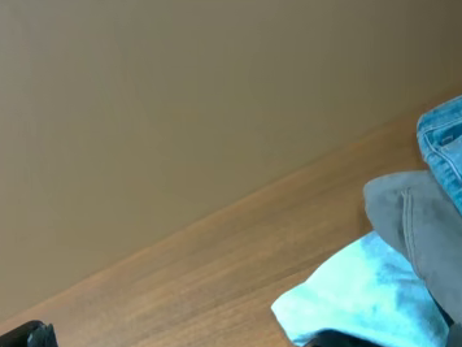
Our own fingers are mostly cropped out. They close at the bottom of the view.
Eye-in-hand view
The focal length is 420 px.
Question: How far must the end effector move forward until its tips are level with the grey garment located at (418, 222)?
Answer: I'd say 0.20 m.

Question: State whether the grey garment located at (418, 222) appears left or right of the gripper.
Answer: Right, that's it.

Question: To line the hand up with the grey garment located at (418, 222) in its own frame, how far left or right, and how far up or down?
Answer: Go 0.12 m to the right and 0.08 m down.

